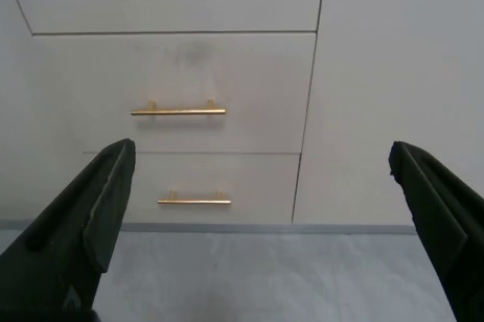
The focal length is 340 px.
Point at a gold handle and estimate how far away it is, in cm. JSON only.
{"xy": [152, 111], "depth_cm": 55.8}
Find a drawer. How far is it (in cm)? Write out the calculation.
Pixel: (75, 1)
Edges: (19, 2), (319, 2)
Apparent size = 319 - 19 = 300 px
True size ≈ 40.2 cm
Distance = focal length * true size / apparent size = 340 * 40.2 / 300 = 45.6 cm
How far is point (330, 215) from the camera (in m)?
0.79
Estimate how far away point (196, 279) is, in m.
0.73
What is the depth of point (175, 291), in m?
0.71
